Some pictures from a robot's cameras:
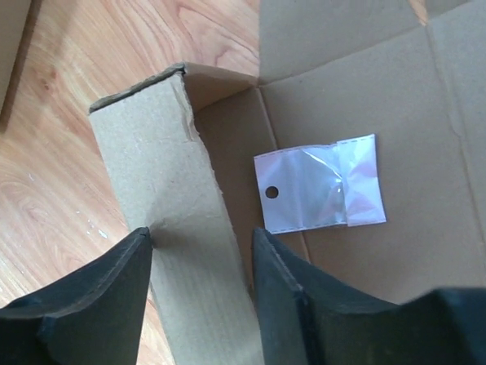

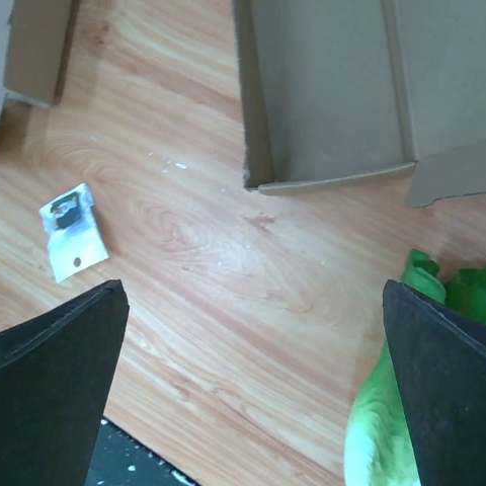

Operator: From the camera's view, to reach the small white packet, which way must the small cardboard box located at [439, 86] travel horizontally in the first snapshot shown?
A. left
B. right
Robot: A
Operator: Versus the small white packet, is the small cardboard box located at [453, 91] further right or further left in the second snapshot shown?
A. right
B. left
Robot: A
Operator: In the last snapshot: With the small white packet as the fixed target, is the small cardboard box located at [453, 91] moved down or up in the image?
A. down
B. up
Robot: A
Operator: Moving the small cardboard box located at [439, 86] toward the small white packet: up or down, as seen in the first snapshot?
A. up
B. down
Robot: B
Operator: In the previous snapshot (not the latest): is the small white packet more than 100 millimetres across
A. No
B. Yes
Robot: A
